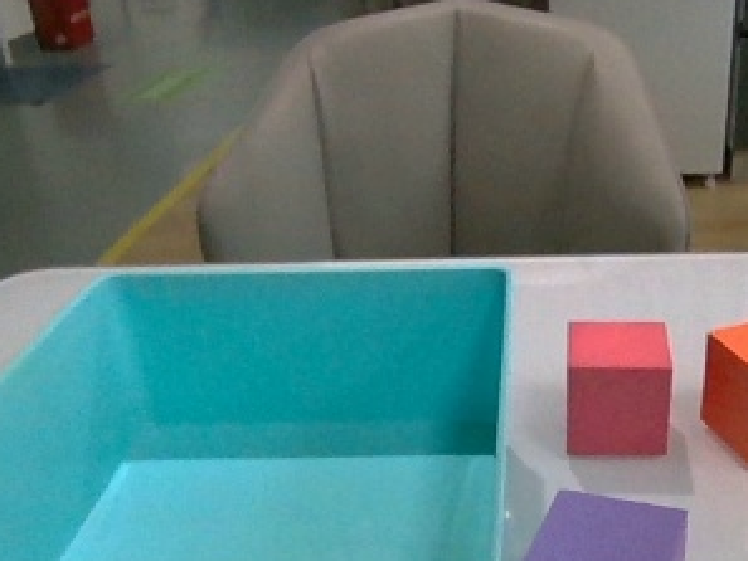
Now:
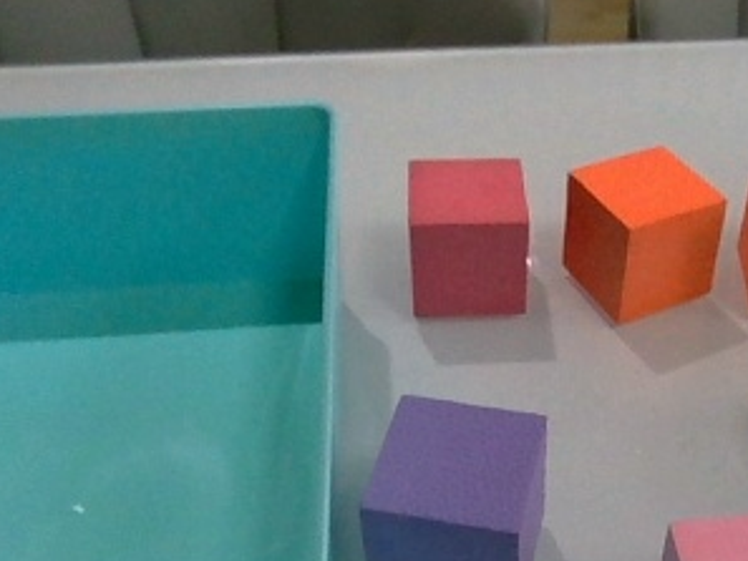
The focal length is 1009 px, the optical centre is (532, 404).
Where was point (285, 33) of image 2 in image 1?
[457, 251]
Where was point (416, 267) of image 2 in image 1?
[572, 407]
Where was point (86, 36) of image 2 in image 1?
[292, 249]
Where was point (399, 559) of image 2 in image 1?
out of view
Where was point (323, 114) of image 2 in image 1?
[501, 275]
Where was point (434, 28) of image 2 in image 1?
[587, 246]
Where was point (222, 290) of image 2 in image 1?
[401, 428]
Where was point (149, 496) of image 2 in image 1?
out of view
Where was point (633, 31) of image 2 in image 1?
out of view
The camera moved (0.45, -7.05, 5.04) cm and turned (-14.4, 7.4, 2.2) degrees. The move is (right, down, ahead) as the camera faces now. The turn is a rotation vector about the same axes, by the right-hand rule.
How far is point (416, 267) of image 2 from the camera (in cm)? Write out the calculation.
Match in image 1: (572, 407)
Lens distortion: small
Without the rotation = (572, 407) rotated by (14.4, -7.4, -2.2) degrees = (435, 148)
Shift in y = 148 - 267 = -119 px
Pixels from centre = 148 - 404 = -256 px
Depth = (focal length * move down - pixels from centre * move ahead) / shift = (1009 * (-7.05) - (-256) * 5.04) / (-119) = (-7113.45 - (-1290.24)) / (-119) = -5823.21 / (-119) = 48.9 cm
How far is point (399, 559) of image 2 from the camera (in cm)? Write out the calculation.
Match in image 1: out of view, so can't triangulate
Depth ≈ 36.9 cm
